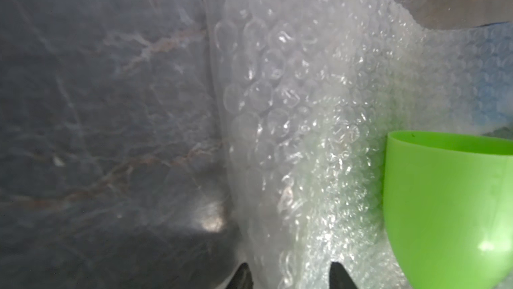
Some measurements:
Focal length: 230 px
Up or down in image to aim the jaws at the green goblet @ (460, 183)	up
the green goblet lateral side relative to the gripper	right
end effector to the green goblet axial	0.031 m
